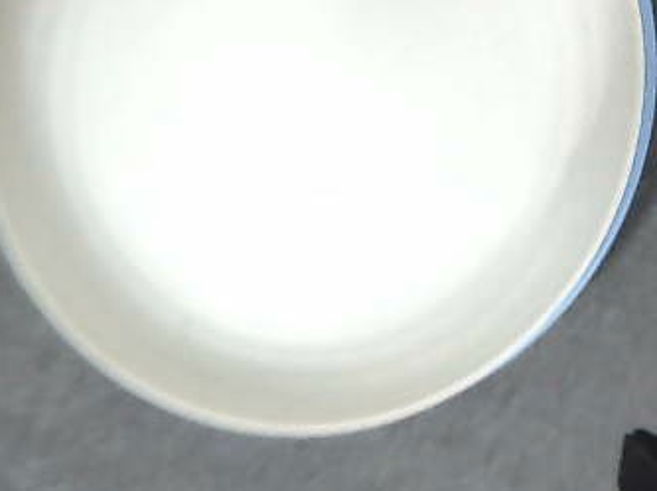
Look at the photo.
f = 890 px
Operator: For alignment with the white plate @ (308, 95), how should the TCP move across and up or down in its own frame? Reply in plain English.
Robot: The sideways and vertical offset from the gripper's axis to the white plate @ (308, 95) is 4 millimetres right and 12 millimetres up.
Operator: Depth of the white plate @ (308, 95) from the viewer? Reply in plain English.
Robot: The camera is separated from the white plate @ (308, 95) by 295 millimetres.
